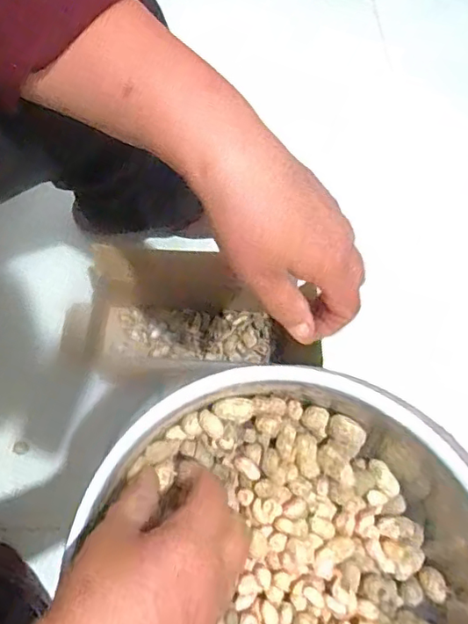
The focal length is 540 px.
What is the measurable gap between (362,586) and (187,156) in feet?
0.949

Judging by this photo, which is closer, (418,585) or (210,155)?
(210,155)

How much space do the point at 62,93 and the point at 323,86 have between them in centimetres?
78.7

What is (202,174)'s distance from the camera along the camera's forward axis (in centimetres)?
26.0

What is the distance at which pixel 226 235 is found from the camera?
275mm

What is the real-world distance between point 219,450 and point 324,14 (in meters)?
0.780

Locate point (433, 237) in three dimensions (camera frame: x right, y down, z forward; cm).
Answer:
(31.3, -13.5, 94.5)

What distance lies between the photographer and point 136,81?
0.809ft

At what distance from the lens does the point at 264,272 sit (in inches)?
11.40

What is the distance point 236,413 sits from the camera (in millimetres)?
378

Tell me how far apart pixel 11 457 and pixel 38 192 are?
38.5 centimetres

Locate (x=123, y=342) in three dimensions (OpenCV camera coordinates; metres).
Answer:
(-0.152, 0.034, 0.728)

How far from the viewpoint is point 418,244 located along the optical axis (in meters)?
0.943

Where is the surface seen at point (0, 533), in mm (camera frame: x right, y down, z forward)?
(-289, 259, 684)

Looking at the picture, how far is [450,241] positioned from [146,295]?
506 mm

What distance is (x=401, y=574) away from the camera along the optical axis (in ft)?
1.310

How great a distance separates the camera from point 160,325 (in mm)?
724

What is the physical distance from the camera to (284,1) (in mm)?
878

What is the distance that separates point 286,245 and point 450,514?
239 mm
